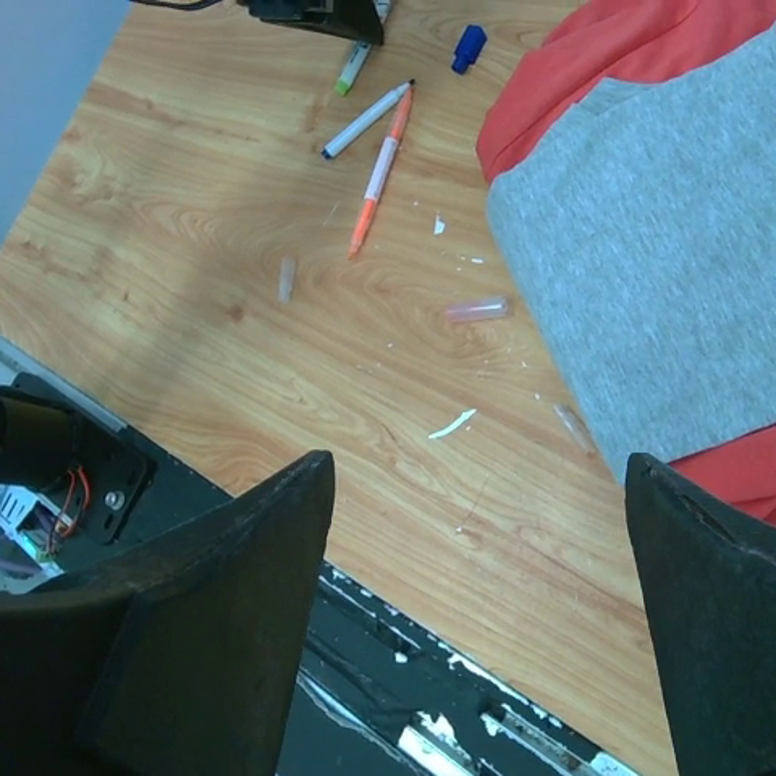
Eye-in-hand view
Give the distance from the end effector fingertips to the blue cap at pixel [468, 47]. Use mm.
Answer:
about 386 millimetres
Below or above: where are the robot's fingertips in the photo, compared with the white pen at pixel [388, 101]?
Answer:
below
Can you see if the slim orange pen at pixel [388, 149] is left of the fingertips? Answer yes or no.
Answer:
yes
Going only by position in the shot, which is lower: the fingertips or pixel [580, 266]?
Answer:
the fingertips
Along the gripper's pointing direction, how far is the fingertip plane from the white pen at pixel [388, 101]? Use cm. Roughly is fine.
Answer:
about 37 centimetres
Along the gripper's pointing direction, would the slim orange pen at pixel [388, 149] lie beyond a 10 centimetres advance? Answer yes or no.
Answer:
yes
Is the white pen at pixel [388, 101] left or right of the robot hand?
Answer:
left
